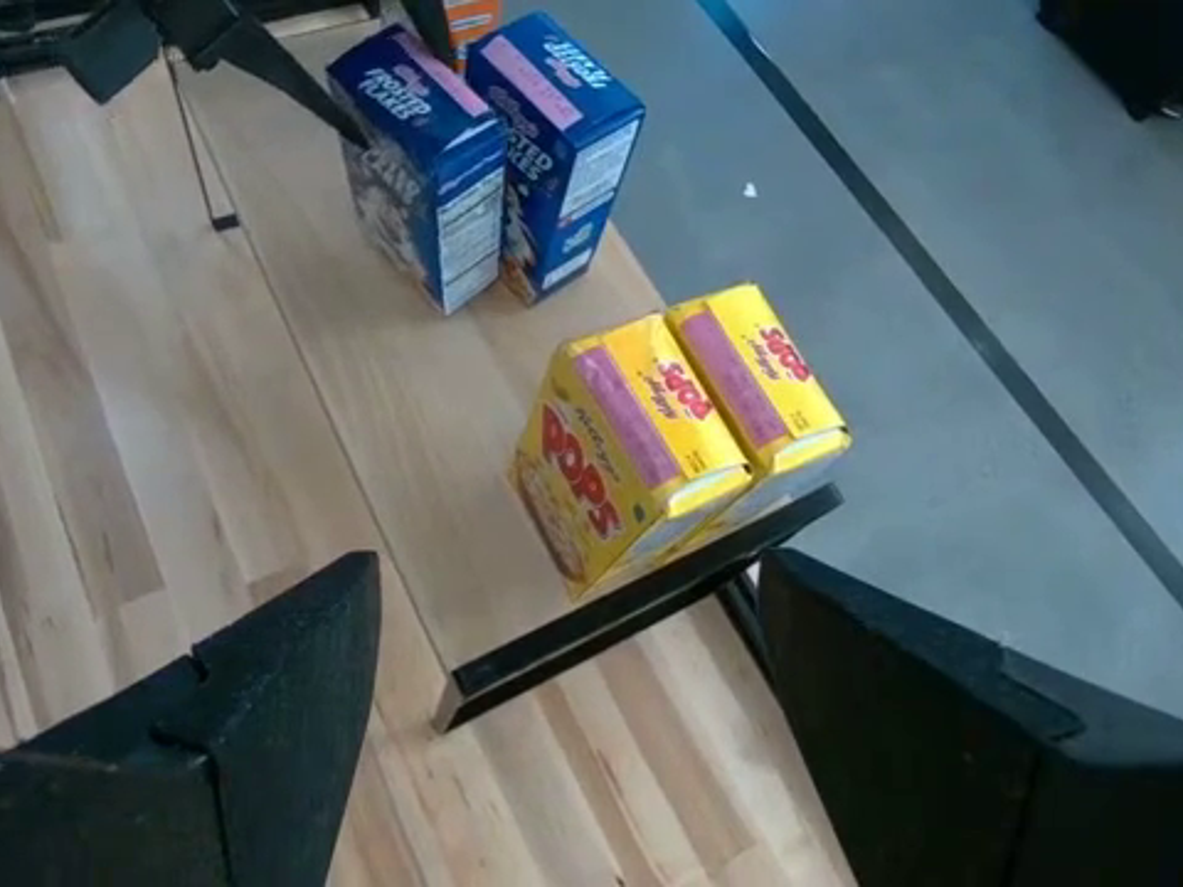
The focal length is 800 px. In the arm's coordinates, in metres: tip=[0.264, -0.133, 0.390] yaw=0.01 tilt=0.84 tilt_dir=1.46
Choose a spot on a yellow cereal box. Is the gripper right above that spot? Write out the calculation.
Yellow cereal box: at (627, 469)
Where the gripper would land: (433, 787)
Gap right in the picture ≈ 0.051 m
Gap up in the picture ≈ 0.086 m
Picture right, in the arm's axes = (cos(yaw), sin(yaw)) = (cos(0.01), sin(0.01)) = (1.000, 0.010)
Picture up, in the arm's axes = (-sin(yaw), cos(yaw)) = (-0.010, 1.000)
Move = gap right · picture right + gap up · picture up = 0.051 · (1.000, 0.010) + 0.086 · (-0.010, 1.000) = (0.050, 0.087) m
Target = tip + move = (0.264, -0.133) + (0.050, 0.087) = (0.314, -0.046) m
Length of the move = √(0.050² + 0.087²) = 0.100 m
Lined up (within 0.02 m)? 0.100 ≥ 0.02, so no
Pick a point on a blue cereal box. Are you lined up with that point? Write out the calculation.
Blue cereal box: at (425, 176)
Where the gripper would land: (433, 787)
Gap right in the picture ≈ -0.026 m
Gap up in the picture ≈ 0.209 m
Picture right, in the arm's axes = (cos(yaw), sin(yaw)) = (cos(0.01), sin(0.01)) = (1.000, 0.010)
Picture up, in the arm's axes = (-sin(yaw), cos(yaw)) = (-0.010, 1.000)
Move = gap right · picture right + gap up · picture up = -0.026 · (1.000, 0.010) + 0.209 · (-0.010, 1.000) = (-0.028, 0.209) m
Target = tip + move = (0.264, -0.133) + (-0.028, 0.209) = (0.236, 0.076) m
Length of the move = √((-0.028)² + 0.209²) = 0.211 m
Lined up (within 0.02 m)? 0.211 ≥ 0.02, so no
